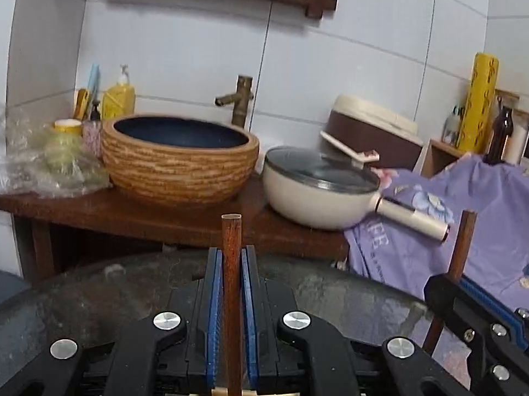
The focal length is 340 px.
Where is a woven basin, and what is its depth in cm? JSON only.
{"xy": [179, 154], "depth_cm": 63.9}
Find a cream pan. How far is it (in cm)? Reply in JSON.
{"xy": [321, 187], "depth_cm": 66.4}
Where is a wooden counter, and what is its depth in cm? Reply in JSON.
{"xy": [135, 204], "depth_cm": 70.5}
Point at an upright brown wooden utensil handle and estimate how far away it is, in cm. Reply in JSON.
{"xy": [231, 244], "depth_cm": 11.6}
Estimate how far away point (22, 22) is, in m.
0.595
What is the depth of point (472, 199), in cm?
80.0
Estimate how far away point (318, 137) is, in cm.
110.0
